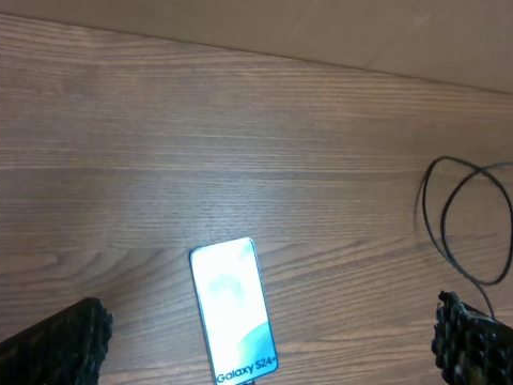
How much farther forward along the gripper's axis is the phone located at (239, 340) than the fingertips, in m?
0.209 m.
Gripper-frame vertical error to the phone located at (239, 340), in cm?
25.1 cm down.
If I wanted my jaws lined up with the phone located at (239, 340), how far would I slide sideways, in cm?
4.0 cm left.
